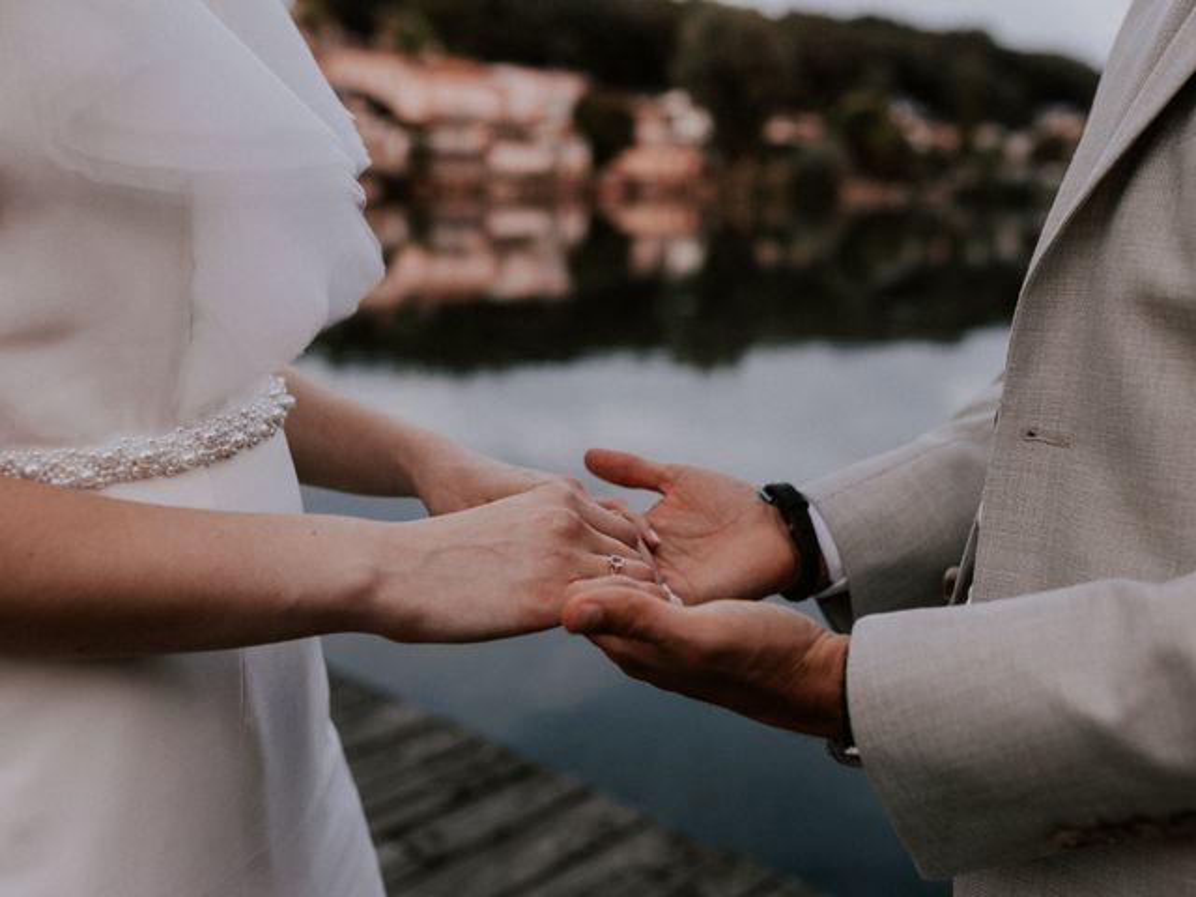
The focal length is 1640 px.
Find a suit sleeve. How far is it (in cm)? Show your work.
Position in the image: (907, 514)
Edge pixels: (830, 621), (1000, 380)
Size in pixels = sqrt((1000 - 830)**2 + (621 - 380)**2) = 295 px
Actual size ~ 18.7 cm
Depth = focal length * actual size / size in pixels = 1640 * 18.7 / 295 = 104.0 cm
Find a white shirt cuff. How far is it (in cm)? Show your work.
Position in the image: (828, 557)
Edge pixels: (811, 505), (838, 593)
Size in pixels = sqrt((838 - 811)**2 + (593 - 505)**2) = 92 px
Actual size ~ 5.8 cm
Depth = focal length * actual size / size in pixels = 1640 * 5.8 / 92 = 103.4 cm
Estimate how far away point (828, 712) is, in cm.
84.2
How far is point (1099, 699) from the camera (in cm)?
76.1
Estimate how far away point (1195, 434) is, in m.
0.790
